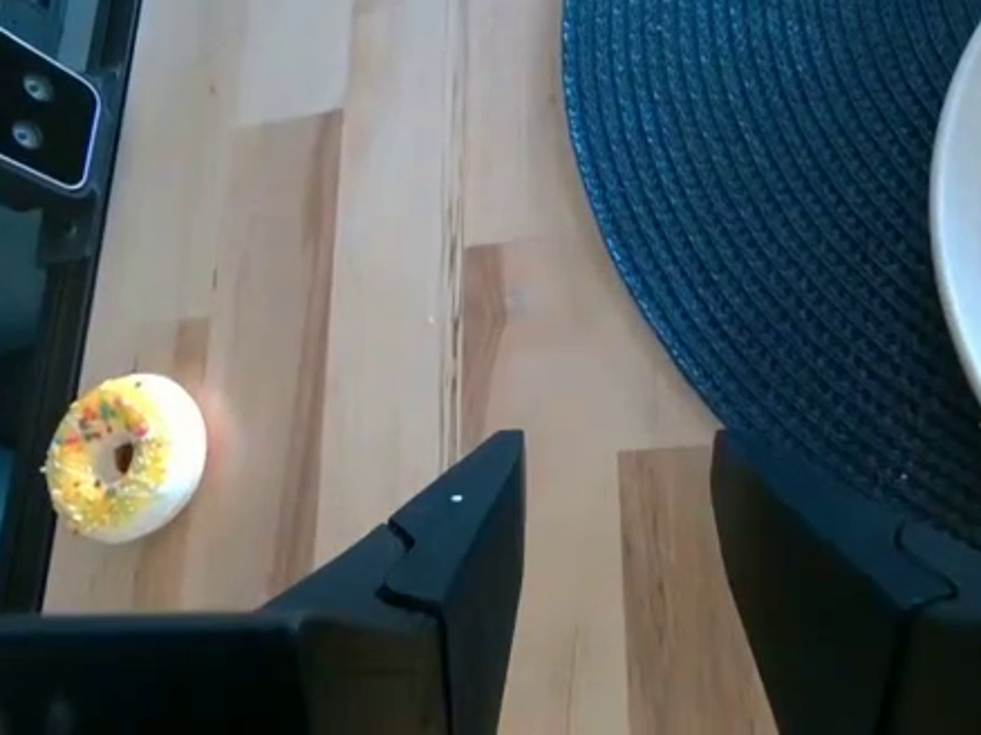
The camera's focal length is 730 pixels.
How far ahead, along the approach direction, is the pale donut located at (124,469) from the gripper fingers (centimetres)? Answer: Projected onto the approach axis, the distance from the fingertips to the pale donut located at (124,469) comes to 9.0 centimetres.
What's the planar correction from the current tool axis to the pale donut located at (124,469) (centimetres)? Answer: The in-plane displacement from the gripper axis to the pale donut located at (124,469) amounts to 14.1 centimetres to the left and 5.8 centimetres down.
